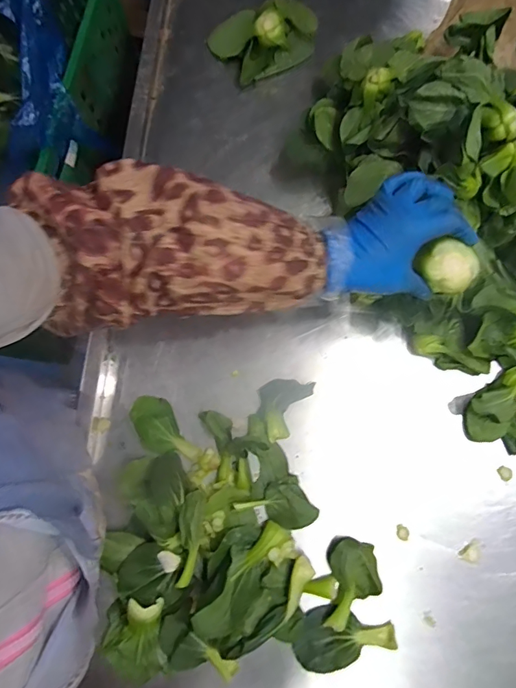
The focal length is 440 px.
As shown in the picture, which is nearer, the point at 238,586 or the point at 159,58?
the point at 238,586

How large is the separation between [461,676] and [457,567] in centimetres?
10.0

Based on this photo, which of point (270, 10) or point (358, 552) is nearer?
point (358, 552)

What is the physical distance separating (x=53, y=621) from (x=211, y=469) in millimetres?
212

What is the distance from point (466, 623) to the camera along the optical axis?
457 millimetres

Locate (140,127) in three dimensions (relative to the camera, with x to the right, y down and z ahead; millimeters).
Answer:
(-149, -276, 544)

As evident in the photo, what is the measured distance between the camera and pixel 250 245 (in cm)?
33.2

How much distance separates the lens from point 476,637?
45.5cm

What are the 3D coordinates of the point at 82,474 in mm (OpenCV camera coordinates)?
(-164, 120, 415)

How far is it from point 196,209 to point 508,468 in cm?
43.3

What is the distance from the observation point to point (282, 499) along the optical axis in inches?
18.46

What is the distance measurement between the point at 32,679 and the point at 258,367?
32.9 centimetres

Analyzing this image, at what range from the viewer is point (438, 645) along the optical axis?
454 mm

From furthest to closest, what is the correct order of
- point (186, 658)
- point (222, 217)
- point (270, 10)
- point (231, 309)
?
1. point (270, 10)
2. point (186, 658)
3. point (231, 309)
4. point (222, 217)

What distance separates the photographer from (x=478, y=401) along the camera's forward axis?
1.575 feet

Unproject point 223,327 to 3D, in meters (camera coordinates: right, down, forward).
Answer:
(-0.041, -0.022, 0.519)

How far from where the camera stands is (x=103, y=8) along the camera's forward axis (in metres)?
0.651

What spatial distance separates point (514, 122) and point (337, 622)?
1.705ft

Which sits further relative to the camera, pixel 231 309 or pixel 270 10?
pixel 270 10

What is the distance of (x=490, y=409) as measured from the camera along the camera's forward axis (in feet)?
1.556

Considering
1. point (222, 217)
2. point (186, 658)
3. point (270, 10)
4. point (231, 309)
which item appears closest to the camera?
point (222, 217)

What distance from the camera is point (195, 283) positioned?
13.16 inches

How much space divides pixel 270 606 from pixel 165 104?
0.600 meters
